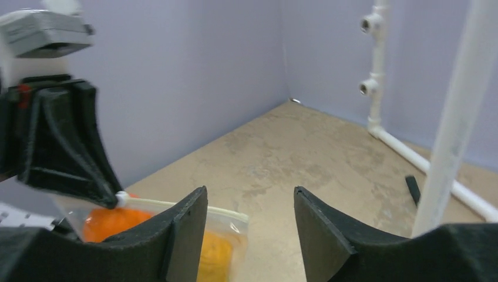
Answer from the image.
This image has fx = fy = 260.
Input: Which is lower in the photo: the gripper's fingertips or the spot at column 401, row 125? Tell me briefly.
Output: In the photo, the gripper's fingertips appear lower than the spot at column 401, row 125.
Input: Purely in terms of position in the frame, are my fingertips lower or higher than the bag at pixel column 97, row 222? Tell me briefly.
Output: In the frame, the fingertips appear higher than the bag at pixel column 97, row 222.
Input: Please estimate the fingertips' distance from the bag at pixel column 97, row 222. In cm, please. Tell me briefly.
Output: 20.0 centimetres.
